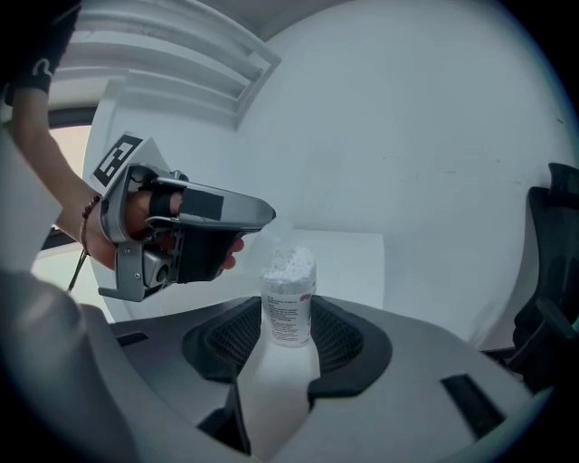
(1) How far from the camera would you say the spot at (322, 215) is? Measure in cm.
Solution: approx. 67.7 centimetres
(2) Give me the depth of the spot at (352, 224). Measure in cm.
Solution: approx. 59.8 centimetres
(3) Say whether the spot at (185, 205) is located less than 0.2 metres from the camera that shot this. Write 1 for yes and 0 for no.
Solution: 1
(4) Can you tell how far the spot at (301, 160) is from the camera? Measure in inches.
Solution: approx. 27.1 inches
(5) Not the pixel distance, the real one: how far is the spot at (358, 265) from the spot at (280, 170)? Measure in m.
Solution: approx. 0.689 metres
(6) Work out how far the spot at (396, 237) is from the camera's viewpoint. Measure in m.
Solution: approx. 0.491 metres
